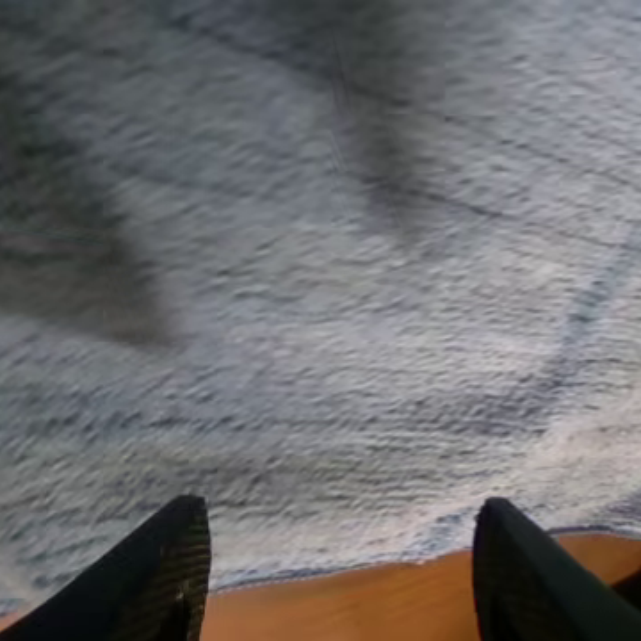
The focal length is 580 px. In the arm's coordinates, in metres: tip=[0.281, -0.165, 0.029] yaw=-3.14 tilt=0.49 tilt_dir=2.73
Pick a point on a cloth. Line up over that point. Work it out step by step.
Cloth: at (385, 260)
Where the gripper would land: (248, 374)
Error right in the picture ≈ 0.031 m
Error up in the picture ≈ 0.021 m
Picture right, in the arm's axes = (cos(yaw), sin(yaw)) = (cos(-3.14), sin(-3.14)) = (-1.000, -0.002)
Picture up, in the arm's axes = (-sin(yaw), cos(yaw)) = (0.002, -1.000)
Move = error right × picture right + error up × picture up = 0.031 × (-1.000, -0.002) + 0.021 × (0.002, -1.000) = (-0.031, -0.021) m
New position = tip + move = (0.281, -0.165) + (-0.031, -0.021) = (0.250, -0.186) m
Length of the move = √((-0.031)² + (-0.021)²) = 0.037 m
Lined up before the move (within 0.02 m)? 0.037 ≥ 0.02, so no
